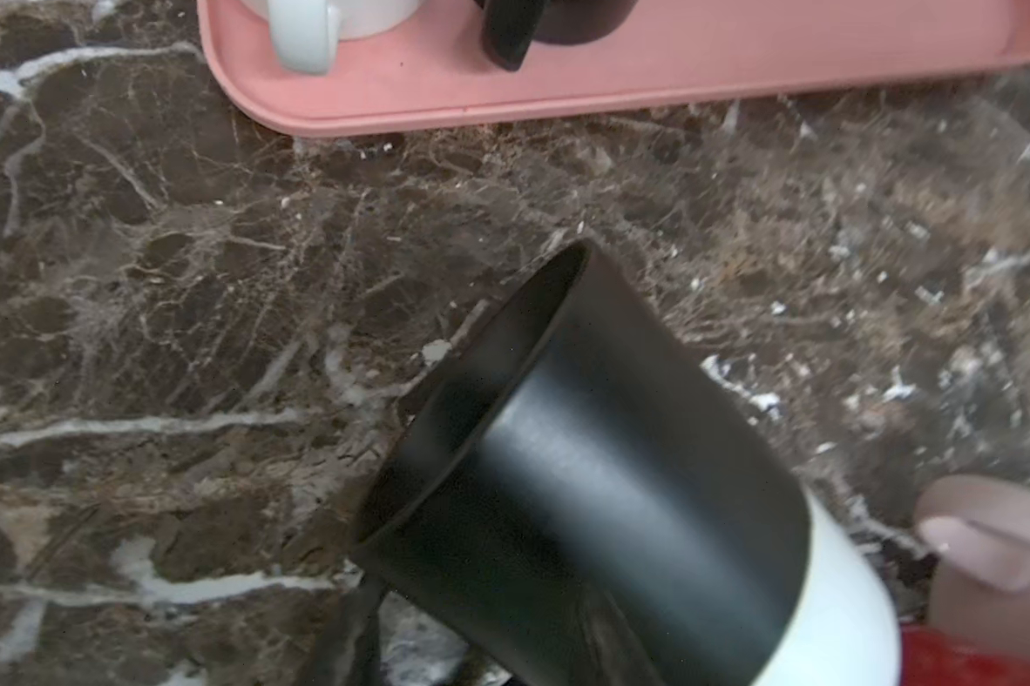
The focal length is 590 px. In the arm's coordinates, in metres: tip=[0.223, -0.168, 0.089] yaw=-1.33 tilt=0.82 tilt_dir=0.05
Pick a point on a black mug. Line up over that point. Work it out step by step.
Black mug: at (579, 469)
Where the gripper would land: (448, 616)
Gap right in the picture: about 0.019 m
Gap up in the picture: about 0.024 m
Picture right, in the arm's axes = (cos(yaw), sin(yaw)) = (cos(-1.33), sin(-1.33)) = (0.238, -0.971)
Picture up, in the arm's axes = (-sin(yaw), cos(yaw)) = (0.971, 0.238)
Move = gap right * picture right + gap up * picture up = 0.019 * (0.238, -0.971) + 0.024 * (0.971, 0.238) = (0.028, -0.013) m
New position = tip + move = (0.223, -0.168) + (0.028, -0.013) = (0.251, -0.181) m
Distance to move = sqrt(0.028^2 + (-0.013)^2) = 0.031 m
Lined up before the move (within 0.02 m)? 0.031 >= 0.02, so no
